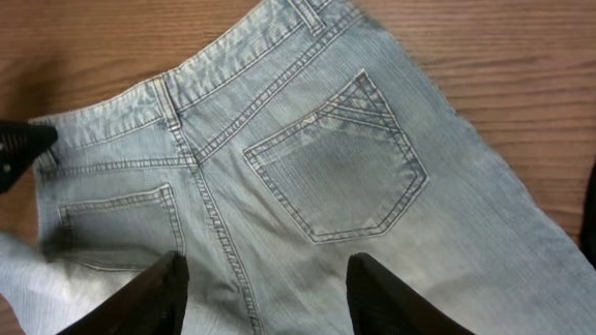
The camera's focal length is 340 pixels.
**Along the gripper's forward direction, how far do the fingertips have left to the waistband at <88, 126> (millimetres)? No need to be exact. Say it as you would aloud.**
Two hundred sixty-one millimetres

**which way to nudge the arm for the back pocket at <338, 168>, left or right**
Right

**Estimate the straight-line distance from the gripper tips to the denim shorts at <286, 157>. (Unit: millimetres) No need to be exact. Say it as you would aloud.**
Two hundred twenty-one millimetres

**What's the horizontal offset of the waistband at <88, 126> from the tool tip in this view (millimetres)? No need to be exact. Say it as you would aloud.**
One hundred ninety-one millimetres to the left

**how far forward must the claw go to be level with the back pocket at <338, 168>
(Unit: millimetres) No need to be exact. Say it as you would aloud.**
One hundred ninety-eight millimetres

